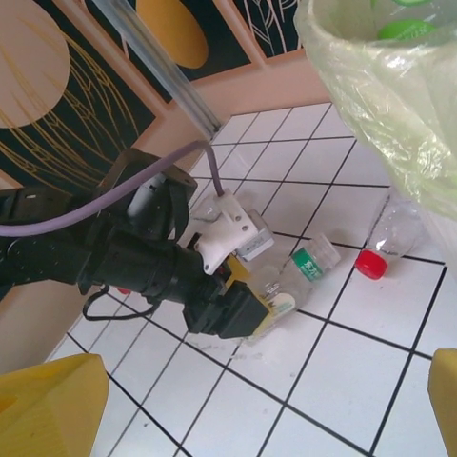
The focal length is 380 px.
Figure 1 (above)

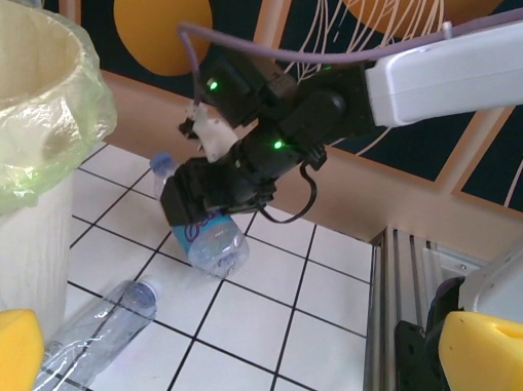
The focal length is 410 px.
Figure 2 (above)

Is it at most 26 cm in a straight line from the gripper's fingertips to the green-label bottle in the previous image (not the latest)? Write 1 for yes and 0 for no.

0

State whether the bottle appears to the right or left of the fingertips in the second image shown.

left

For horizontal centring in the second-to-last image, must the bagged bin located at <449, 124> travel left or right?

left

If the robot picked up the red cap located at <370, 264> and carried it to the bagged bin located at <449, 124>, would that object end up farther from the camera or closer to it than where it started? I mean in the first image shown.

closer

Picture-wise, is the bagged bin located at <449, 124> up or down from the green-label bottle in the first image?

up

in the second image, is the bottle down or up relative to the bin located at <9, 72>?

down

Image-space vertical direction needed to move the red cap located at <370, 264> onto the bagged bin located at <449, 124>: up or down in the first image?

up

